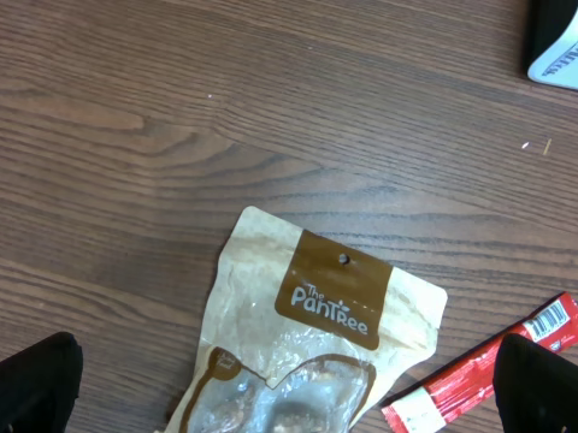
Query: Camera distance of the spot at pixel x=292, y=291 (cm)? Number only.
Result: 25.0
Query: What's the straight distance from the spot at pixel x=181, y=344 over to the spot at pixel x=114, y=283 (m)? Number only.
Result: 0.063
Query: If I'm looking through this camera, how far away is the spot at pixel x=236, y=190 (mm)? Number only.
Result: 281
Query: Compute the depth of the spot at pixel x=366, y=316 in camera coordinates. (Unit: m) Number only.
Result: 0.256
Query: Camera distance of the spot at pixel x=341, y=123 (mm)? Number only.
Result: 289
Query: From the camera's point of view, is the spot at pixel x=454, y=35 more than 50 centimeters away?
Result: no
